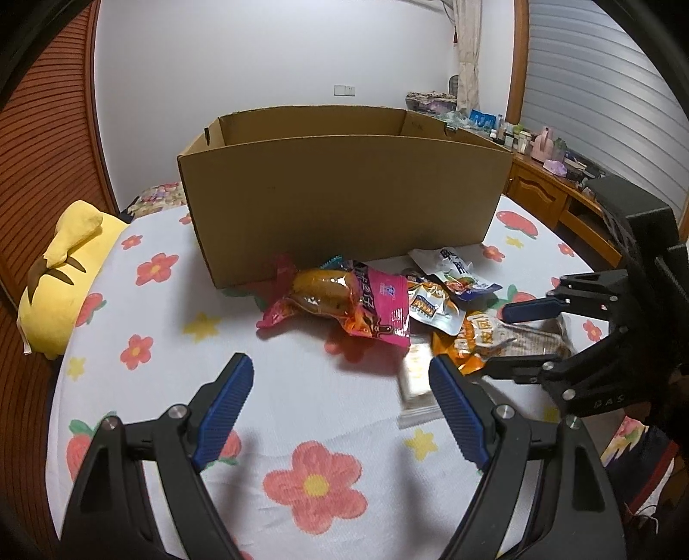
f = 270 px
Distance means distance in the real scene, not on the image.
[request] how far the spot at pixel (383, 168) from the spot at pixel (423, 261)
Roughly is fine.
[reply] 4 inches
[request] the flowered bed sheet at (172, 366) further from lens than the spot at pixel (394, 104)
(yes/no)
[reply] no
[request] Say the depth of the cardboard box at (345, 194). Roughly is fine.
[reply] 8 inches
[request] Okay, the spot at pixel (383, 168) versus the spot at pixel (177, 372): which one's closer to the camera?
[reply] the spot at pixel (177, 372)
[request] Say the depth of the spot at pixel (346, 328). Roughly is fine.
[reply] 7 inches
